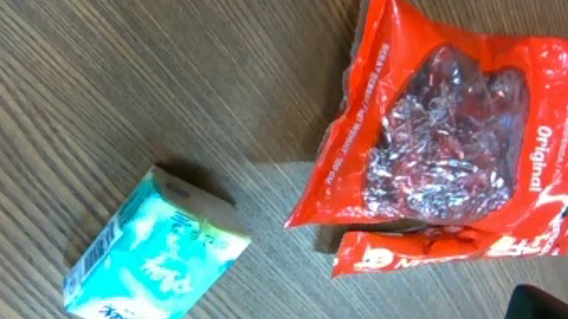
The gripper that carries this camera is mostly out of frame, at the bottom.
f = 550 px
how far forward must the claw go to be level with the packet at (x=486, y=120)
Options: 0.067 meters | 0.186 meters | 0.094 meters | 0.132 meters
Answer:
0.132 meters
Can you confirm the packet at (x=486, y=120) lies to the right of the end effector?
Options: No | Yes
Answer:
Yes
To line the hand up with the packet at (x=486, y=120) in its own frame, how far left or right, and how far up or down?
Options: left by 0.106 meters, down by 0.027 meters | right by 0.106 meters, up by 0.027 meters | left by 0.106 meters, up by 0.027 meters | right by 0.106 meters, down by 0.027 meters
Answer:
right by 0.106 meters, down by 0.027 meters
